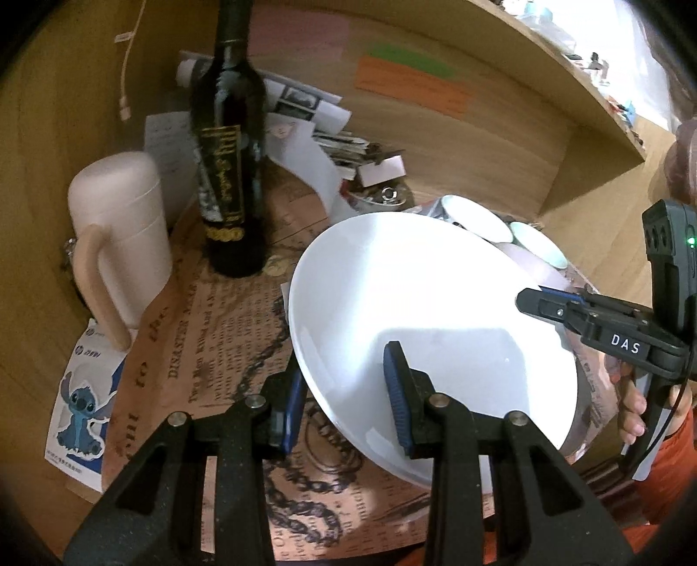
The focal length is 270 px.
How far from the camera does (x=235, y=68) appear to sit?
153mm

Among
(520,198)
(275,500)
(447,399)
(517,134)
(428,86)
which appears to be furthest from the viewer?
(520,198)

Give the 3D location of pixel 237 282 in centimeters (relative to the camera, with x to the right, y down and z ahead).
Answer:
(-12.1, 0.2, 27.4)

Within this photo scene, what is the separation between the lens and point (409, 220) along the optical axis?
0.638ft

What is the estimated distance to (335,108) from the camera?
263mm

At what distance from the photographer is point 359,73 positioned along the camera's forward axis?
0.331m

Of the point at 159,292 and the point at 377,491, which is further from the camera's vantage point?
the point at 159,292

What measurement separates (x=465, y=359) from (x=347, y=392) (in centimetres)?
8.1

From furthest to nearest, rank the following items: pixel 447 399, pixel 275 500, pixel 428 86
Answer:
pixel 428 86, pixel 275 500, pixel 447 399

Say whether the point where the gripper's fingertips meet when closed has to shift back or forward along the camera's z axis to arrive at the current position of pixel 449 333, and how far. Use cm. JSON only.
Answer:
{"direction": "forward", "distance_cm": 2.6}

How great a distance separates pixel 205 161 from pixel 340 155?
0.184 metres

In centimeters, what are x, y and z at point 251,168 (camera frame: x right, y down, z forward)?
(-8.5, -9.9, 21.0)

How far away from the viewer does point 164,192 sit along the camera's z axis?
238 millimetres

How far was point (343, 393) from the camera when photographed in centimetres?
10.4

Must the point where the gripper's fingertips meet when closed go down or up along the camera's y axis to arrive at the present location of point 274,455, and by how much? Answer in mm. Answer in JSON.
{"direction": "down", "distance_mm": 17}

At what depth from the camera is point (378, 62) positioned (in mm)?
319

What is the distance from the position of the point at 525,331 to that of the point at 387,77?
412mm

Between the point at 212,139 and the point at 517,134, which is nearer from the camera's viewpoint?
the point at 212,139

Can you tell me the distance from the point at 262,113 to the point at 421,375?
23.3 centimetres

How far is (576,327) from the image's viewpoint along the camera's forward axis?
12.3 cm

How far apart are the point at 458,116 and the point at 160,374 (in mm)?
563

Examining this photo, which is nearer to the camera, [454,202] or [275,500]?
[275,500]

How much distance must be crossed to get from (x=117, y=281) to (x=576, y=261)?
0.746 m

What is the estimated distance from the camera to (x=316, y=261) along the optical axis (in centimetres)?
14.2

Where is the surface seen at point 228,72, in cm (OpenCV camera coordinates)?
(-9.7, -17.0, 15.2)

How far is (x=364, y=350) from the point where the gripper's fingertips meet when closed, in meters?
0.009

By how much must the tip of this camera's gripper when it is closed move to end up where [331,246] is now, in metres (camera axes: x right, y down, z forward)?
(-0.009, -0.055, 0.025)
